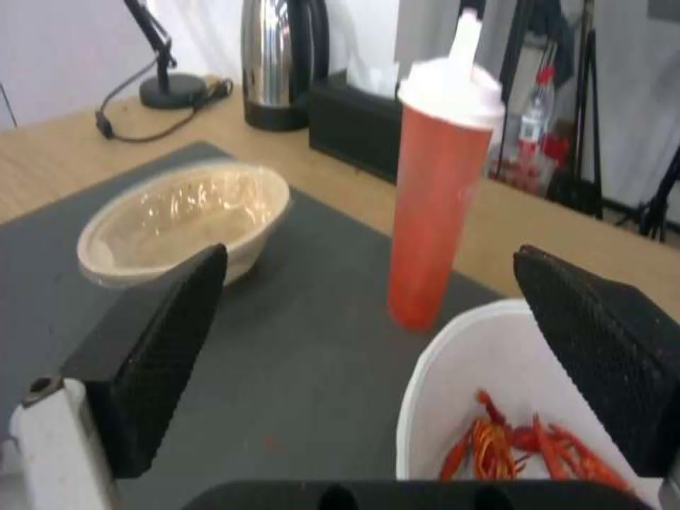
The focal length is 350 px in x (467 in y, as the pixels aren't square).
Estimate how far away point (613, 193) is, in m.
2.32
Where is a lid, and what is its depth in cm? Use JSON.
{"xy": [450, 89], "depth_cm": 28.8}
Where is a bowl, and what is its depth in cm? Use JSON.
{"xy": [188, 210], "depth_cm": 43.1}
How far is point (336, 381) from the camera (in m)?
0.34
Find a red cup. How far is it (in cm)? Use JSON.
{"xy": [443, 154], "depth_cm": 28.4}
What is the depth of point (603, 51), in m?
2.11
